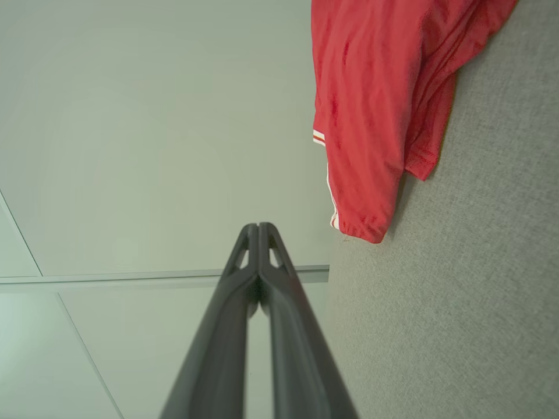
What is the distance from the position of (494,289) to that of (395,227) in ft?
0.279

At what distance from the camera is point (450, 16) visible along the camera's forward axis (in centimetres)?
13.6

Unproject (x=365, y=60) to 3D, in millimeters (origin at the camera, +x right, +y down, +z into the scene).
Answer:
(51, -89, 175)

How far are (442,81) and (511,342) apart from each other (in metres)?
0.140

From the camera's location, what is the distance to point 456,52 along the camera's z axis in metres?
0.147

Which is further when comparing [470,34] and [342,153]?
[342,153]

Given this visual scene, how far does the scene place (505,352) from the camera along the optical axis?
0.510 ft

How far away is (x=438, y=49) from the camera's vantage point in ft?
0.488

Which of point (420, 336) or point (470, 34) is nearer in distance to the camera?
point (470, 34)

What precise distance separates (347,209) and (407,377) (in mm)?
142

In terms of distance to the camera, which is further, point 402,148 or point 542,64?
point 402,148

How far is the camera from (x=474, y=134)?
0.158 metres

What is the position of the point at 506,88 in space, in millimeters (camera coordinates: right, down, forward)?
(103, -55, 137)

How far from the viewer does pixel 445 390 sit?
199 millimetres

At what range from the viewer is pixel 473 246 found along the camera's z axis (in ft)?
0.546

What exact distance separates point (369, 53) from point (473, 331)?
171 mm

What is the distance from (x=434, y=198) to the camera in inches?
7.52

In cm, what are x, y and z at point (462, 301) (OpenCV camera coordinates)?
(10.6, 5.4, 17.8)

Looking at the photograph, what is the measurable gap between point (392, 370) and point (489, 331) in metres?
0.123

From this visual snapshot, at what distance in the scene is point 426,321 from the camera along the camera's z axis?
21.0 centimetres

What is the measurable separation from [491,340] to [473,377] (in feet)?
0.103
